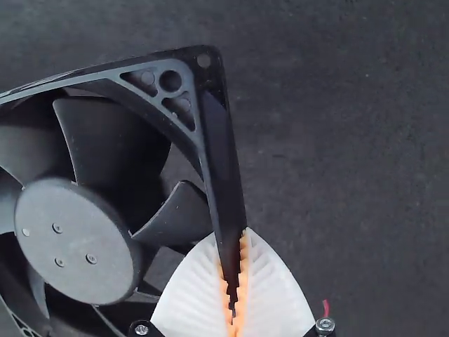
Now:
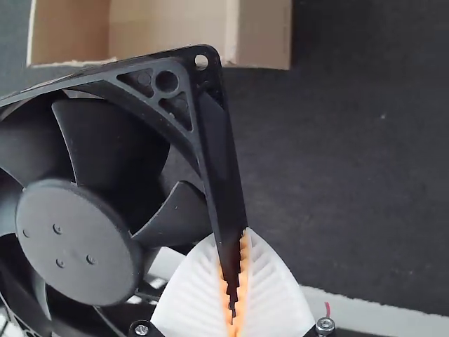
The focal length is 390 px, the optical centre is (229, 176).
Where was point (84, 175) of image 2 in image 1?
moved
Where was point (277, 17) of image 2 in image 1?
out of view
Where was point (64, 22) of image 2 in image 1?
out of view
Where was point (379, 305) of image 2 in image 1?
out of view
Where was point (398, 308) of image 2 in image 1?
out of view
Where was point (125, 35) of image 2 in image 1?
out of view
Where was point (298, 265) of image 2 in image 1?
out of view
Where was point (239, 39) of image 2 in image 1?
out of view
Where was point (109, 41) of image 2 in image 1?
out of view
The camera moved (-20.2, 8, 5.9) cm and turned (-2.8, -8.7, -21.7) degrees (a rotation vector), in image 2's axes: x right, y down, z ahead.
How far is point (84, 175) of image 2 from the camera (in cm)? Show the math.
Match in image 1: it moved, so can't triangulate
Depth by eye ≈ 12.4 cm
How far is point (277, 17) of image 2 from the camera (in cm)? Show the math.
Match in image 1: out of view, so can't triangulate
Depth by eye ≈ 21.0 cm
